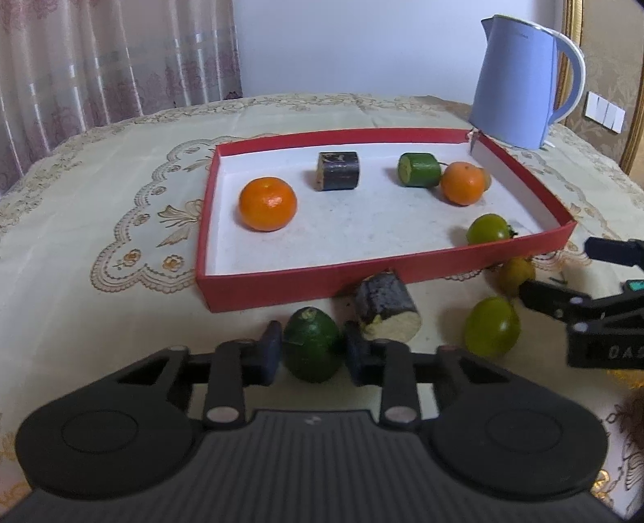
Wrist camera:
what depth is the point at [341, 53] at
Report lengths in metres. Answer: Looks like 0.951 m.
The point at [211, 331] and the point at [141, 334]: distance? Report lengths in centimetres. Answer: They're about 4.8 cm apart.
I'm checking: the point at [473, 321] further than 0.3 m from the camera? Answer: no
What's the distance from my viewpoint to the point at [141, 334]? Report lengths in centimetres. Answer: 16.3 cm or so.
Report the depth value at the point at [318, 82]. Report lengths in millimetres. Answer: I'd say 1045 mm.
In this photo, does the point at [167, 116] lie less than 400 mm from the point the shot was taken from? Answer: no
